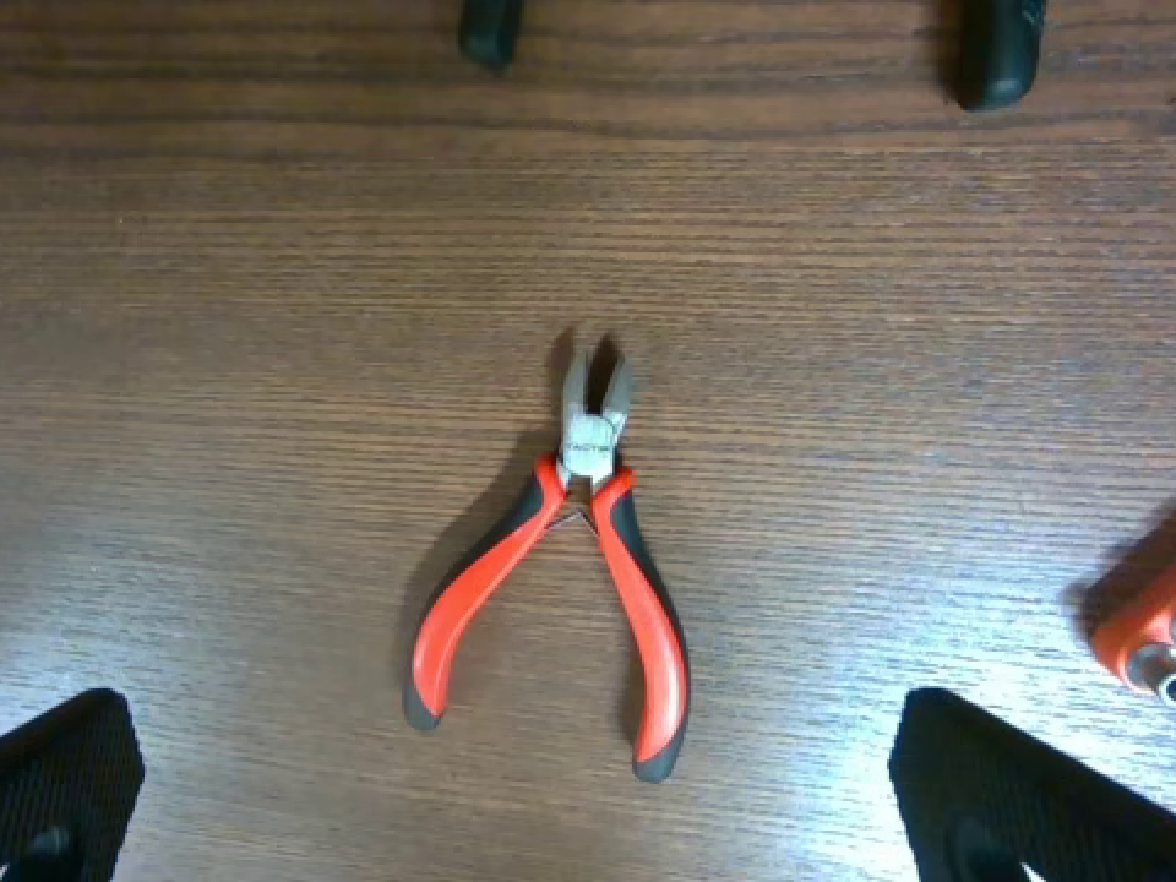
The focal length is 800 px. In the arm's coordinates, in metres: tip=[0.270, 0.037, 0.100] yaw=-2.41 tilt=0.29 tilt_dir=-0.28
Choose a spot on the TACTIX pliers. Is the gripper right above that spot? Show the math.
TACTIX pliers: pixel (591, 429)
Going straight down, the gripper lands at: (573, 500)
Offset right in the picture ≈ 0.005 m
Offset up in the picture ≈ 0.019 m
Picture right, in the arm's axes = (cos(yaw), sin(yaw)) = (cos(-2.41), sin(-2.41)) = (-0.744, -0.668)
Picture up, in the arm's axes = (-sin(yaw), cos(yaw)) = (0.668, -0.744)
Move = offset right * picture right + offset up * picture up = 0.005 * (-0.744, -0.668) + 0.019 * (0.668, -0.744) = (0.009, -0.017) m
Target = tip + move = (0.270, 0.037) + (0.009, -0.017) = (0.279, 0.020) m
Distance to move = sqrt(0.009^2 + (-0.017)^2) = 0.019 m
Lined up (within 0.02 m)? 0.019 < 0.02, so yes
